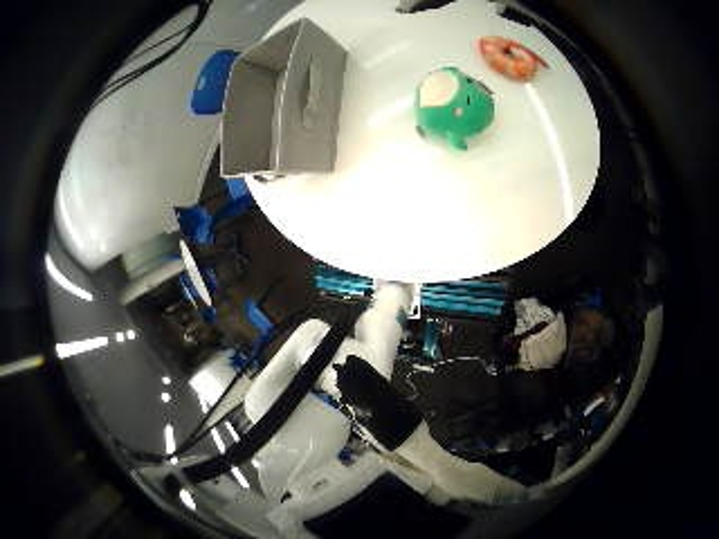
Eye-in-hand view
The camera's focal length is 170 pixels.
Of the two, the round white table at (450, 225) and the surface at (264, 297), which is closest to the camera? The round white table at (450, 225) is nearer.
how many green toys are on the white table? just one
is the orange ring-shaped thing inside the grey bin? no, it's out on the table
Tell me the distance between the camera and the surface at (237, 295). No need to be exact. The surface at (237, 295) sits about 299 centimetres away.
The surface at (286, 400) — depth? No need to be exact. Roughly 16 centimetres from the viewpoint.
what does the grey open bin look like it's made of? It looks like stiff grey fabric.
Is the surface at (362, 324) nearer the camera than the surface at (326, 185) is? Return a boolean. true
